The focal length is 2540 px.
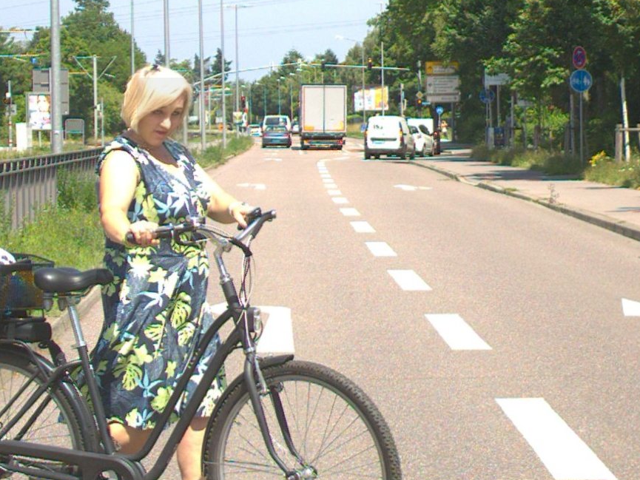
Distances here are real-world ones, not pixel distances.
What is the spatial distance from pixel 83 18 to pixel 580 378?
27.7 m

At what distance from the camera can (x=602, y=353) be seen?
16434 millimetres

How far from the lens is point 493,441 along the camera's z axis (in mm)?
11825

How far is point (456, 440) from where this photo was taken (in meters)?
11.9

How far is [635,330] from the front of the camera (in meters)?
18.2

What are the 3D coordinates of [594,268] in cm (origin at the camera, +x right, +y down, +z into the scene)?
(283, 29, 2619)

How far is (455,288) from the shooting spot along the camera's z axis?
74.8ft

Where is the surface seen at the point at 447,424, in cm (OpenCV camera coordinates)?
(63, 90, 1259)

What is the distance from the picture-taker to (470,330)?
18.2 m

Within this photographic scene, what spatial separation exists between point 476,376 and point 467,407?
5.94ft

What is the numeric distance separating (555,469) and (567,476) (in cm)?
17

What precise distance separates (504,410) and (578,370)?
221 centimetres

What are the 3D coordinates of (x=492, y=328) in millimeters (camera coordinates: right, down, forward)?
(1245, 634, 18325)

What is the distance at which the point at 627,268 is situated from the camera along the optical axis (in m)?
26.3

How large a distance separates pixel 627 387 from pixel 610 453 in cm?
290

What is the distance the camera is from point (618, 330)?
18.2 m

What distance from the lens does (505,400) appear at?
13.6 meters
